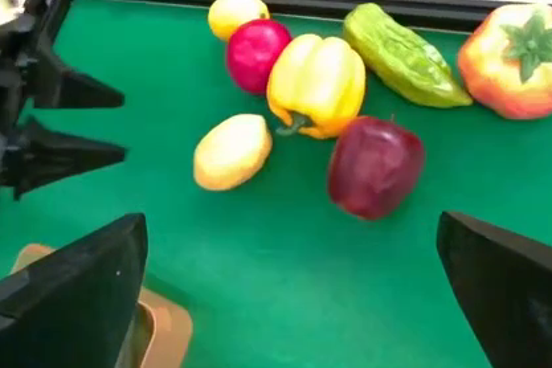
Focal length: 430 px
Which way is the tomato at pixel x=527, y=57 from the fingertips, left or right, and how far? 6.5 inches to the right
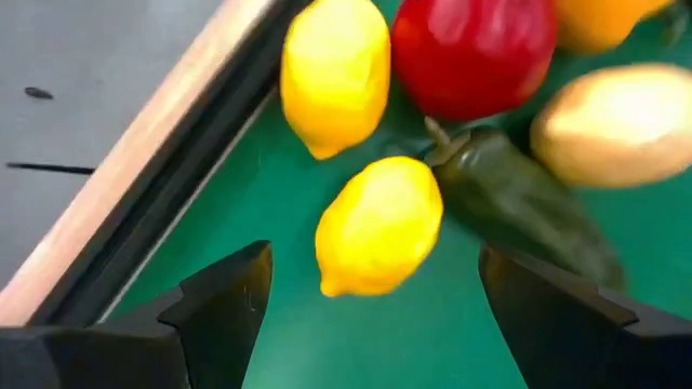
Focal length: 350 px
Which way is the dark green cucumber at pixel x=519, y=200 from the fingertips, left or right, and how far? 2.6 inches to the right
